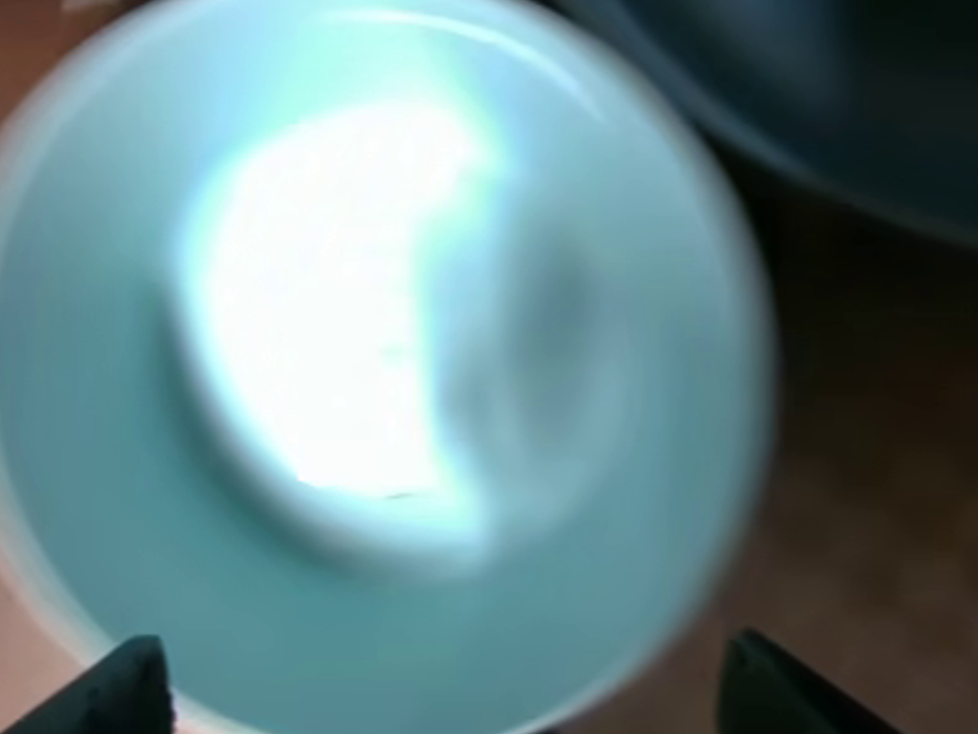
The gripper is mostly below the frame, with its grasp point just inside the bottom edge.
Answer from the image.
The axial distance from the jaws to the pale blue bowl near (338,668) is 4.3 centimetres.
Laterally, the pale blue bowl near (338,668) lies away from the gripper tips by 2.1 centimetres to the left.
